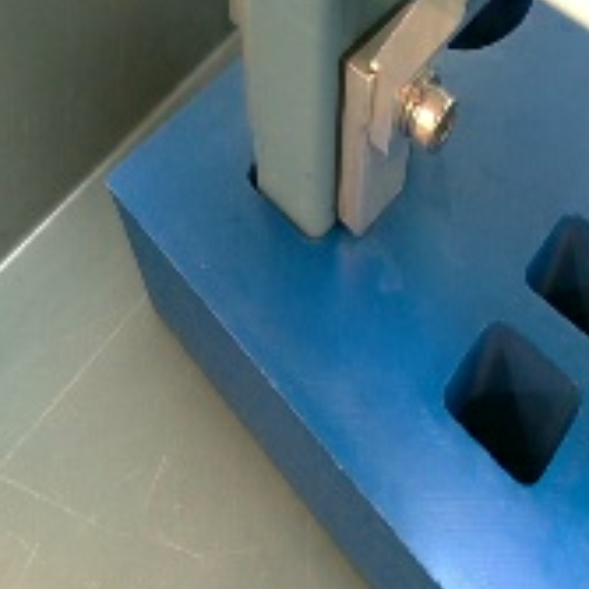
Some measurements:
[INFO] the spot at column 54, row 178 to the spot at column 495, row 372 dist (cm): 17.4
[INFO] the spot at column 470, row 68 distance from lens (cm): 16.7
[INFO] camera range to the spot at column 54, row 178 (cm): 21.8
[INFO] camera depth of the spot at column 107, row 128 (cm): 22.9
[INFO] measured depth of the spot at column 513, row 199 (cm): 14.4
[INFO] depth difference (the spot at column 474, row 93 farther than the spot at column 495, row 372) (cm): 2.3
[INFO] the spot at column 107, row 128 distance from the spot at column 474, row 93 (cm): 14.9
